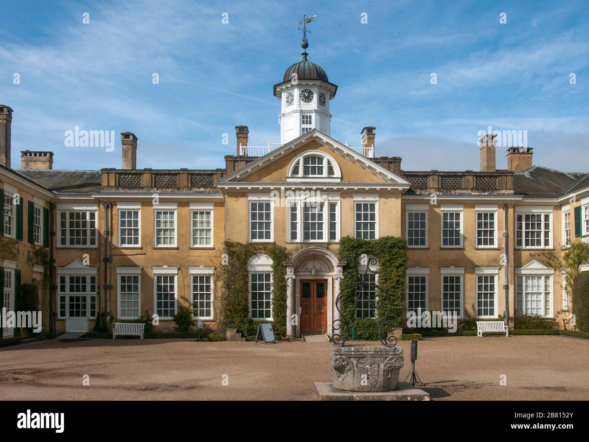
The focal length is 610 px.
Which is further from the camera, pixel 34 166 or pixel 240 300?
pixel 34 166

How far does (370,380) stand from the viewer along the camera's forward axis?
12483 mm

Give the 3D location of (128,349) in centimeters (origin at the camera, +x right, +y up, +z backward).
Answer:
(-626, -482, -2293)

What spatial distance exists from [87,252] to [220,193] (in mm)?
7155

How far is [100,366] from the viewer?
58.6 ft

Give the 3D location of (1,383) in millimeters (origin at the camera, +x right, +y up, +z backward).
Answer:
(-7016, -3890, -14547)

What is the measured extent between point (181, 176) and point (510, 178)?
16295 mm

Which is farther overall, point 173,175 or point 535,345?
point 173,175

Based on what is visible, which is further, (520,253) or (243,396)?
(520,253)

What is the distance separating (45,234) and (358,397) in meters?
21.7

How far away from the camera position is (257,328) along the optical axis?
2628 cm

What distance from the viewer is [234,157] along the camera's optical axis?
29.2 metres

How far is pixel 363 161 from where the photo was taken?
27.3 meters

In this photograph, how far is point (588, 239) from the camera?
27.6m

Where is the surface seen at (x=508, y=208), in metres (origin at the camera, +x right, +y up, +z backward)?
(10.54, 0.60, -29.99)

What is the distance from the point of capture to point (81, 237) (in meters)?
29.8

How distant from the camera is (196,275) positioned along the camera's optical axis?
29.2 m

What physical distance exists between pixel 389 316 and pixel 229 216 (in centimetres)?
823

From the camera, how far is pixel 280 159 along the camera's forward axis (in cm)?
2733

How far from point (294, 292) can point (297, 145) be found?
21.5 feet

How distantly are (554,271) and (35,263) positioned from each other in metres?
24.8
